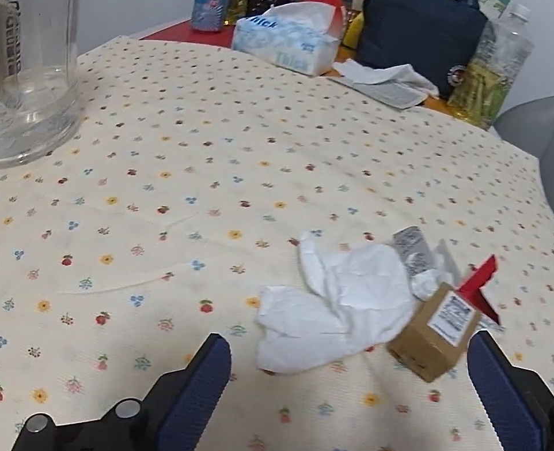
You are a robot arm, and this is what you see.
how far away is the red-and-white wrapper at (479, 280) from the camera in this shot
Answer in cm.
about 20.8 cm
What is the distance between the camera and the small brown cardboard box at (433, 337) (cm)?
about 15.4 cm
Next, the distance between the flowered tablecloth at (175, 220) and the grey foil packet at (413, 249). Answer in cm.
about 15.0 cm
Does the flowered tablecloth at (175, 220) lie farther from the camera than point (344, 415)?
yes
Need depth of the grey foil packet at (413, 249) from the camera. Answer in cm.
about 20.4 cm
